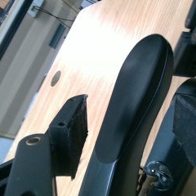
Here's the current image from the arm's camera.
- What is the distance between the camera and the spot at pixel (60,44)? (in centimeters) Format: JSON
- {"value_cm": 157.3}
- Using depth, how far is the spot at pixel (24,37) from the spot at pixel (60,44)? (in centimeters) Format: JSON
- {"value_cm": 29.0}
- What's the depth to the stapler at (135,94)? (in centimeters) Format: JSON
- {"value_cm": 11.4}
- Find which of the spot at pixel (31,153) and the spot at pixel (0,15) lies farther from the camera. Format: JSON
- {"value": "spot at pixel (0,15)"}
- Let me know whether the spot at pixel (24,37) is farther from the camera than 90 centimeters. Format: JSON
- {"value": true}
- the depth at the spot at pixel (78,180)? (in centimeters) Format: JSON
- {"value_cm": 27.6}
